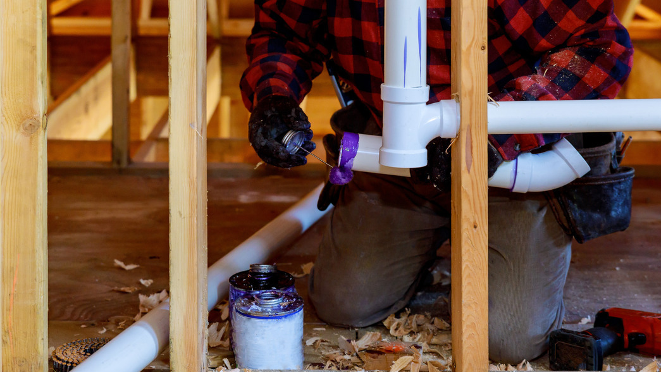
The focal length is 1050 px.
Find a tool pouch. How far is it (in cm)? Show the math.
Location: (595, 192)
Edge pixels: (582, 242), (610, 133)
Apparent size = sqrt((610 - 582)**2 + (242 - 133)**2) = 113 px
Actual size ~ 20.6 cm
Distance from the camera = focal length * actual size / apparent size = 1050 * 20.6 / 113 = 191.4 cm
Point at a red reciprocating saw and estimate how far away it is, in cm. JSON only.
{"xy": [629, 336], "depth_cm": 181.6}
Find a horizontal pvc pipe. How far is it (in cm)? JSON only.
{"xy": [612, 114], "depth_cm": 147.2}
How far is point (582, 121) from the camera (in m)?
1.48
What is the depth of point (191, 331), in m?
1.48
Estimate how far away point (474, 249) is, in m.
1.45
